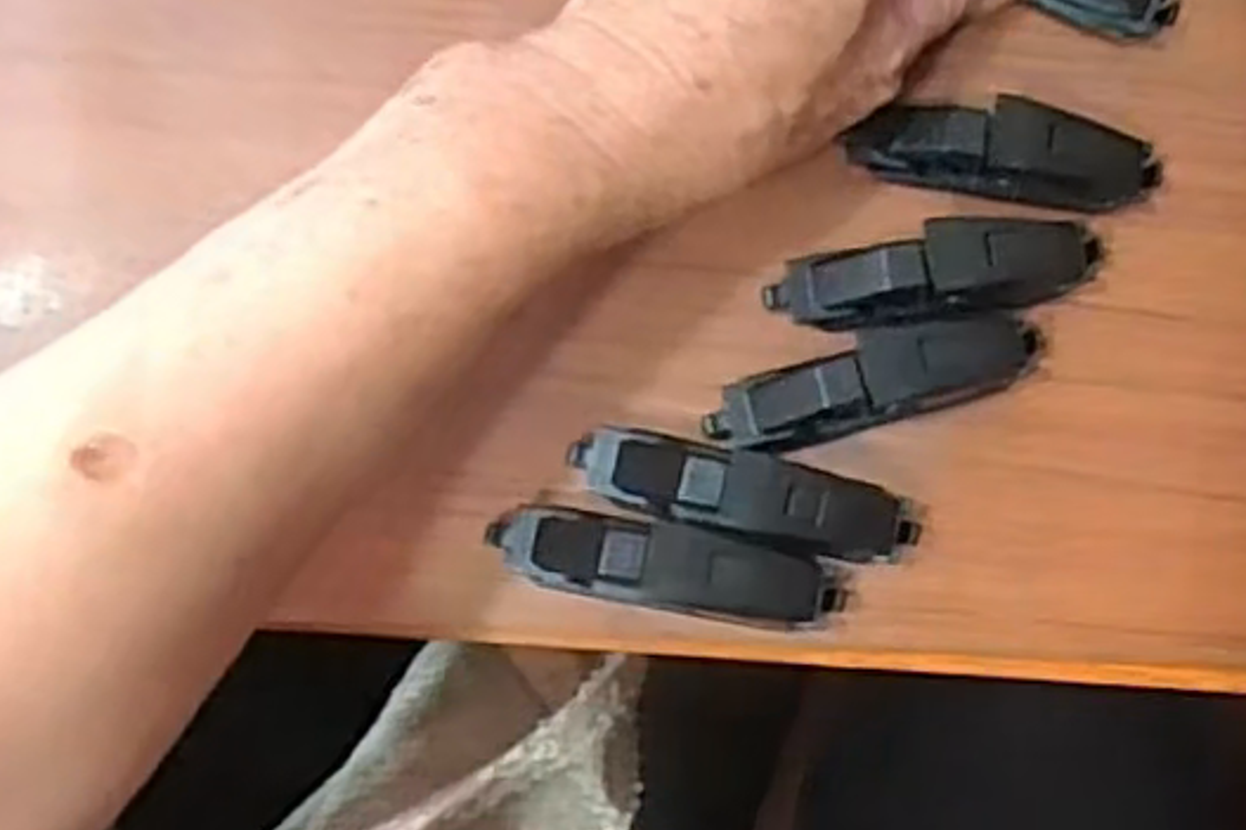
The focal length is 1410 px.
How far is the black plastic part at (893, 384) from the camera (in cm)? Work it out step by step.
Endpoints: (702, 429), (1038, 332)
Physical span ≈ 8.4 cm
Apparent span = √((1038 − 702)² + (429 − 332)²) = 350 px
Distance = focal length × physical span / apparent span = 1410 × 8.4 / 350 = 33.8 cm
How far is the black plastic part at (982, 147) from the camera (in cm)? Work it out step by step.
Endpoints: (844, 134), (1161, 181)
Physical span ≈ 7.9 cm
Apparent span = √((1161 − 844)² + (181 − 134)²) = 320 px
Distance = focal length × physical span / apparent span = 1410 × 7.9 / 320 = 34.8 cm
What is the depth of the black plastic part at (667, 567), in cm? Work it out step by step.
Endpoints: (486, 537), (848, 595)
Physical span ≈ 8.5 cm
Apparent span = √((848 − 486)² + (595 − 537)²) = 367 px
Distance = focal length × physical span / apparent span = 1410 × 8.5 / 367 = 32.7 cm
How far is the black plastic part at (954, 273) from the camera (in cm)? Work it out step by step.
Endpoints: (762, 291), (1103, 250)
Physical span ≈ 8.3 cm
Apparent span = √((1103 − 762)² + (291 − 250)²) = 343 px
Distance = focal length × physical span / apparent span = 1410 × 8.3 / 343 = 34.1 cm
